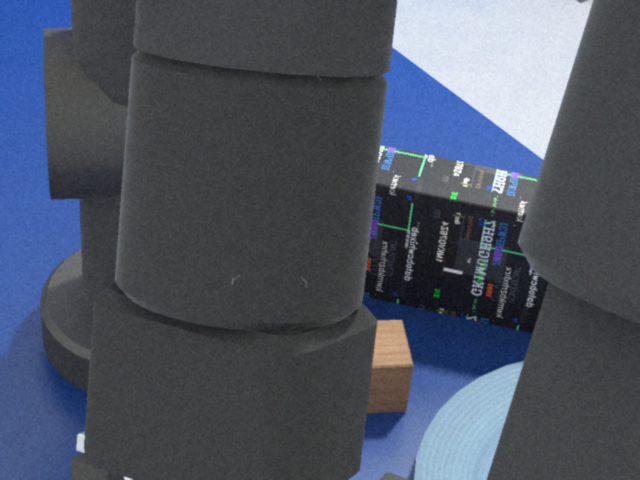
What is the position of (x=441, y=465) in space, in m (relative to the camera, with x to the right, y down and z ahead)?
(0.069, 0.128, 0.800)

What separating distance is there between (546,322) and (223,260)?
0.484 ft

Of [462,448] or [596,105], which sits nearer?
[596,105]

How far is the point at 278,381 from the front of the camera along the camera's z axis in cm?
37.3

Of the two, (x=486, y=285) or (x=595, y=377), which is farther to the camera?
(x=486, y=285)

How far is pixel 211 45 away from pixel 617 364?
164 mm

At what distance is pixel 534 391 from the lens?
9.30 inches

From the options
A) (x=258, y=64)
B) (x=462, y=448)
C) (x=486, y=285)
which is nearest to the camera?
(x=258, y=64)

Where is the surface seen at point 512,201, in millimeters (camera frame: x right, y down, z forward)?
(118, -24, 862)

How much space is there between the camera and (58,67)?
0.727 m

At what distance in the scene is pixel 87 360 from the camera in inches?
32.21

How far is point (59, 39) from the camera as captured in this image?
0.740 meters

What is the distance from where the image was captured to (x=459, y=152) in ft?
3.474

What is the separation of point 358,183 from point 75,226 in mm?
604

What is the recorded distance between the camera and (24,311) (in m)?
0.890

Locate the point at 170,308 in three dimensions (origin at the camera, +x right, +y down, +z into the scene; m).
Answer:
(-0.040, 0.018, 0.376)

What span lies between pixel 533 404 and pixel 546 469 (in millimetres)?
11

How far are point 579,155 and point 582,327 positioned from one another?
0.096 feet

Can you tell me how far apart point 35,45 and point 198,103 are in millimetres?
800

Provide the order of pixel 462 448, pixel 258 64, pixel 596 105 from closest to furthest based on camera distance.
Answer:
pixel 596 105, pixel 258 64, pixel 462 448

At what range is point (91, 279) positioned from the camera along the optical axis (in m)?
0.821

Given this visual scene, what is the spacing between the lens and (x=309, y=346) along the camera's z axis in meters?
0.377

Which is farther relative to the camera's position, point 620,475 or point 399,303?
point 399,303
